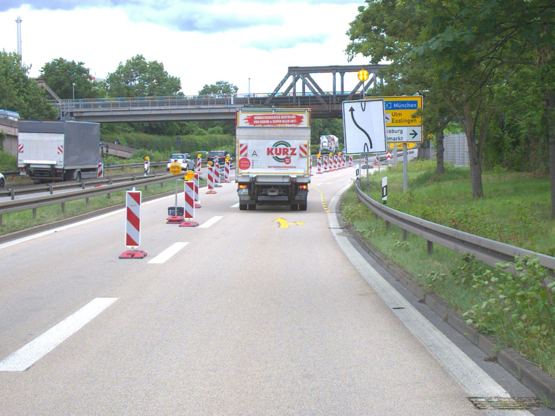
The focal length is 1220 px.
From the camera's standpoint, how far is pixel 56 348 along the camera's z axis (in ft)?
37.2

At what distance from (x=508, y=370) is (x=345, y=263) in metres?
12.1

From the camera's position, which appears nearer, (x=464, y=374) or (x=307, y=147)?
(x=464, y=374)

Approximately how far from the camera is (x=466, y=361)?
10.6 m

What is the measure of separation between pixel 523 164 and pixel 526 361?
151 ft

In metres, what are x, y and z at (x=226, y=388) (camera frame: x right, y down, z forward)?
(-0.38, 1.35, 9.16)

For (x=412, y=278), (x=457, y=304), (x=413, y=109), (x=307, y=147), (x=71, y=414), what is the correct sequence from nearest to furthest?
(x=71, y=414) < (x=457, y=304) < (x=412, y=278) < (x=307, y=147) < (x=413, y=109)

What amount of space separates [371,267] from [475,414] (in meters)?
13.1

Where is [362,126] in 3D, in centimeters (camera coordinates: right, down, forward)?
(253, -240, 3622)

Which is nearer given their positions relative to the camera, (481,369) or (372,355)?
(481,369)

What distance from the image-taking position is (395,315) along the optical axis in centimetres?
1419

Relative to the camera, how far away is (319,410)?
8.33 m

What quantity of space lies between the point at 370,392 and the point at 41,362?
3.04 m

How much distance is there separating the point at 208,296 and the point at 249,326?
3215 mm

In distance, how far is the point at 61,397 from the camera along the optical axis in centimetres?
878

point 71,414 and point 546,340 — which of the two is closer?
point 71,414

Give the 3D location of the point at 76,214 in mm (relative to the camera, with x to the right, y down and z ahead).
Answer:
(-6118, 187, 37236)

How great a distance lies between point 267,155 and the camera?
134 feet

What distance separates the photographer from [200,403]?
8.51 meters

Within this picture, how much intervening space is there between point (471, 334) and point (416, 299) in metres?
3.90

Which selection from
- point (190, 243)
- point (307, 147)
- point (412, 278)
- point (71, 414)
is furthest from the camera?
point (307, 147)

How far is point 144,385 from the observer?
9274 millimetres

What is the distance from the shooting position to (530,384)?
9323 mm
